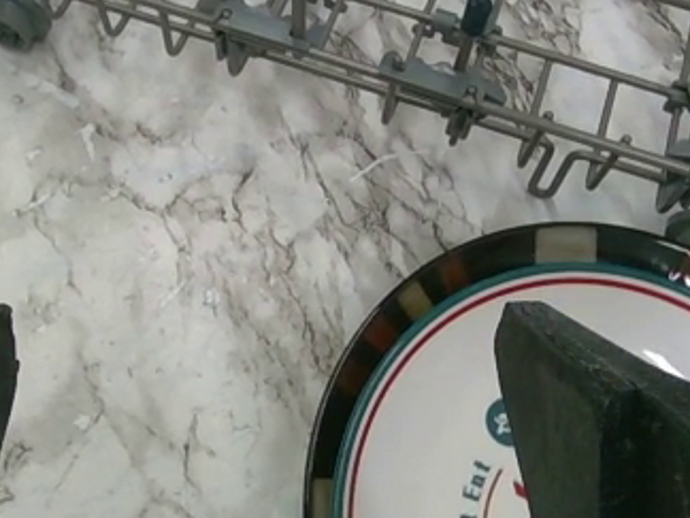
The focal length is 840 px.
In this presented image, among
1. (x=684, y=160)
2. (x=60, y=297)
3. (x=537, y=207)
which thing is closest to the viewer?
(x=684, y=160)

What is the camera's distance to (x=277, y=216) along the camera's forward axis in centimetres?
37.5

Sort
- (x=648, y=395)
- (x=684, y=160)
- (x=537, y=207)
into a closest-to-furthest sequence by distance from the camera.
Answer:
(x=648, y=395), (x=684, y=160), (x=537, y=207)

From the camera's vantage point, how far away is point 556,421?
0.122 m

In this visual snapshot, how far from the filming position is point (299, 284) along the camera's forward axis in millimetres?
365

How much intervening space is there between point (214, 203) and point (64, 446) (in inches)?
4.75

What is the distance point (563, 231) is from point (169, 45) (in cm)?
19.3

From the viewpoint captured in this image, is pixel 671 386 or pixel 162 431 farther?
pixel 162 431

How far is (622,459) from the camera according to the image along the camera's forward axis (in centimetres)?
10.0

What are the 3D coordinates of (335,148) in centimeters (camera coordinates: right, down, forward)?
(-0.5, -5.2, 38.8)

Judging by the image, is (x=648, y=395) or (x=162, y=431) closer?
(x=648, y=395)

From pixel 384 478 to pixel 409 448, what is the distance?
0.051 ft

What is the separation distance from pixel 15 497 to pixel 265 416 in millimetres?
103

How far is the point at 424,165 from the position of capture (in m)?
0.389

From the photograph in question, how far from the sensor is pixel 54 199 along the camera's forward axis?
0.369m

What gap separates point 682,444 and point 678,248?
0.280 m

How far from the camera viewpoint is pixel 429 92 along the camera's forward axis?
1.011ft

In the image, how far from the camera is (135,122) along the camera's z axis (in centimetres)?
38.5

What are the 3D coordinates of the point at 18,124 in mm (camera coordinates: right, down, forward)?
(-153, -63, 380)

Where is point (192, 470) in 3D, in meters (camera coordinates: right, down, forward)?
(-0.061, 0.084, 0.336)

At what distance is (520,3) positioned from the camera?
42.5 cm

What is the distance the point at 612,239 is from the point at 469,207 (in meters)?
0.066

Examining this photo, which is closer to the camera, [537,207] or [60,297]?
[60,297]
